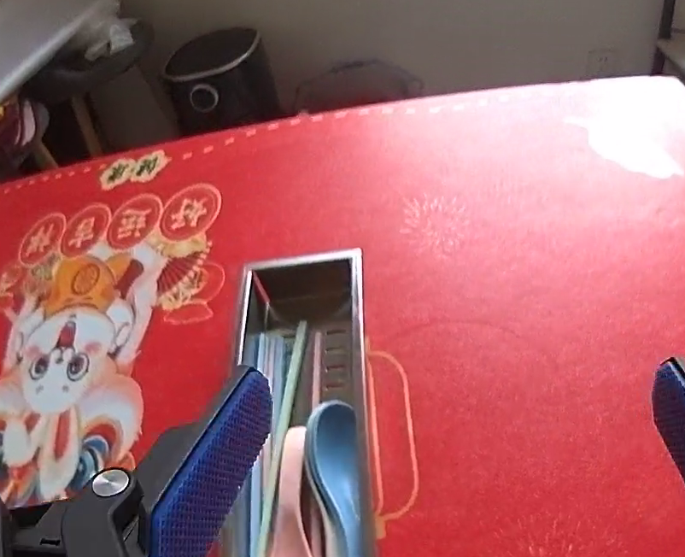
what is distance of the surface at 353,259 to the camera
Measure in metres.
Close to 0.407 metres.
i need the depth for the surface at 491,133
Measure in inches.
It's roughly 21.0 inches from the lens.
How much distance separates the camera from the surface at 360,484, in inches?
It's roughly 11.7 inches from the lens.
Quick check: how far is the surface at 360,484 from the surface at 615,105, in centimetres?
49.8 centimetres or so.
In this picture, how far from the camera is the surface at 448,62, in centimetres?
The surface at 448,62 sits about 126.7 centimetres away.
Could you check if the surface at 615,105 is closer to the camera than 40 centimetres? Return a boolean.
False
